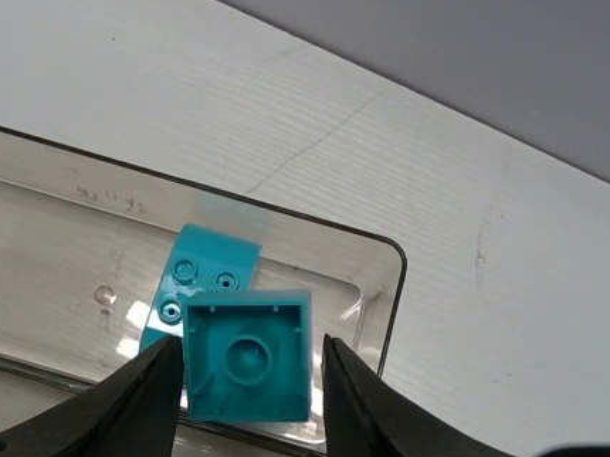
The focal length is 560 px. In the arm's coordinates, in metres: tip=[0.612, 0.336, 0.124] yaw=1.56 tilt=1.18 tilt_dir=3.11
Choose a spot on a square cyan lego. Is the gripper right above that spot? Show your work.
Square cyan lego: pixel (246, 358)
Spot straight below the gripper: (249, 357)
Error right in the picture: about -0.001 m
Error up in the picture: about 0.000 m
Picture right, in the arm's axes = (cos(yaw), sin(yaw)) = (cos(1.56), sin(1.56)) = (0.011, 1.000)
Picture up, in the arm's axes = (-sin(yaw), cos(yaw)) = (-1.000, 0.011)
Move = error right * picture right + error up * picture up = -0.001 * (0.011, 1.000) + 0.000 * (-1.000, 0.011) = (0.000, -0.001) m
Target = tip + move = (0.612, 0.336) + (0.000, -0.001) = (0.612, 0.335) m
Length of the move = sqrt(0.000^2 + (-0.001)^2) = 0.001 m
Lined up (within 0.02 m)? 0.001 < 0.02, so yes
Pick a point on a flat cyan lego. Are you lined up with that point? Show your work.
Flat cyan lego: pixel (199, 271)
Spot straight below the gripper: (249, 357)
Error right in the picture: about -0.018 m
Error up in the picture: about 0.039 m
Picture right, in the arm's axes = (cos(yaw), sin(yaw)) = (cos(1.56), sin(1.56)) = (0.011, 1.000)
Picture up, in the arm's axes = (-sin(yaw), cos(yaw)) = (-1.000, 0.011)
Move = error right * picture right + error up * picture up = -0.018 * (0.011, 1.000) + 0.039 * (-1.000, 0.011) = (-0.039, -0.018) m
Target = tip + move = (0.612, 0.336) + (-0.039, -0.018) = (0.573, 0.318) m
Length of the move = sqrt((-0.039)^2 + (-0.018)^2) = 0.043 m
Lined up (within 0.02 m)? 0.043 >= 0.02, so no
